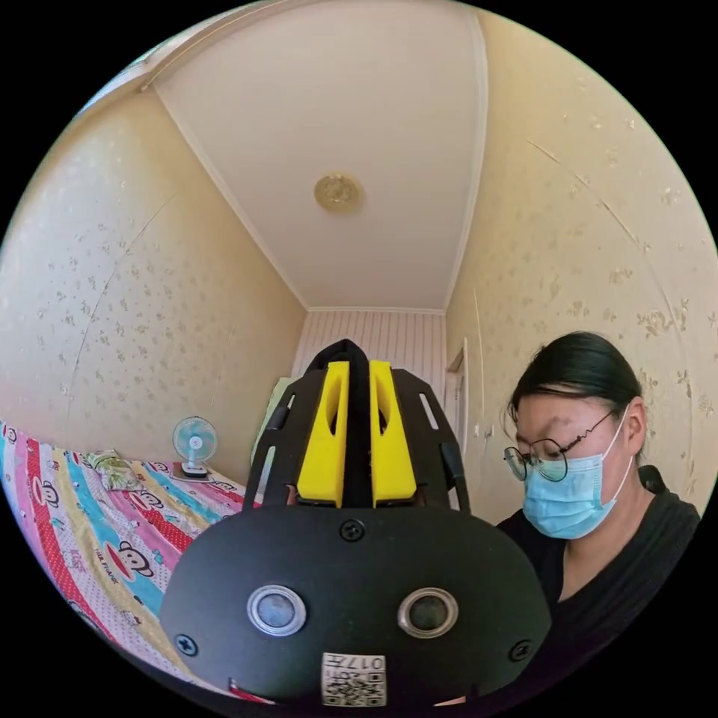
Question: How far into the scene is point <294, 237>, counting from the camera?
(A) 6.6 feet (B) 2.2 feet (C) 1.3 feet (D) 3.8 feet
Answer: A

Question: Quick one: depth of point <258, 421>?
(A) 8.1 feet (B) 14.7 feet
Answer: A

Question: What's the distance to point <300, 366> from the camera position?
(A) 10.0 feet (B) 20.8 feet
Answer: A

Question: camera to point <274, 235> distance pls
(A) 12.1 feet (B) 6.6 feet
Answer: B

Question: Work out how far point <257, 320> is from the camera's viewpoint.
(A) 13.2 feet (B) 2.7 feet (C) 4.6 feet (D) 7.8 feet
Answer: D

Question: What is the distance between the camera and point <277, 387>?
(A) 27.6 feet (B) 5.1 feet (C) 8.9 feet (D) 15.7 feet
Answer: C

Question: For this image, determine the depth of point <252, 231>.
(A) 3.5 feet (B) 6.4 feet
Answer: B

